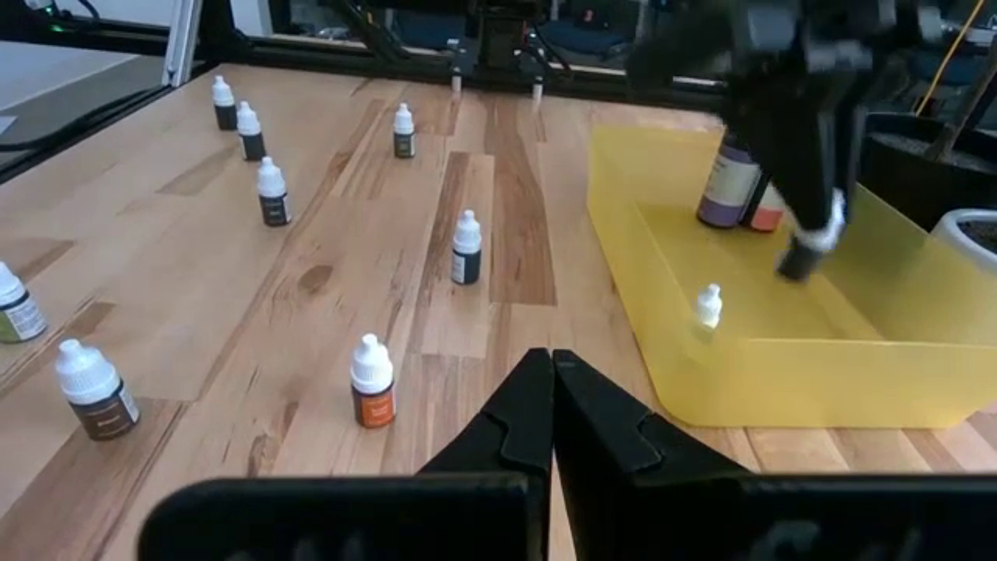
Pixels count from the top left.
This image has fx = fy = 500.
Query: Taking the gripper as zero, is the orange-filled bottle at (x=371, y=371)'s sideways error toward the camera's left or right?
Result: Left
Query: Compared with the orange-filled bottle at (x=371, y=371), does the purple bottle at (x=736, y=172) need the focus ring turned more toward infinity?
Result: Yes
Query: To crop the purple bottle at (x=736, y=172) out of the photo while keeping the orange-filled bottle at (x=371, y=371), which edge should you trim from: bottom or top?
Result: Top
Query: If image x increased to the left instead, would the x of the purple bottle at (x=736, y=172) minus the x of the orange-filled bottle at (x=371, y=371) be positive or negative?
Result: Negative
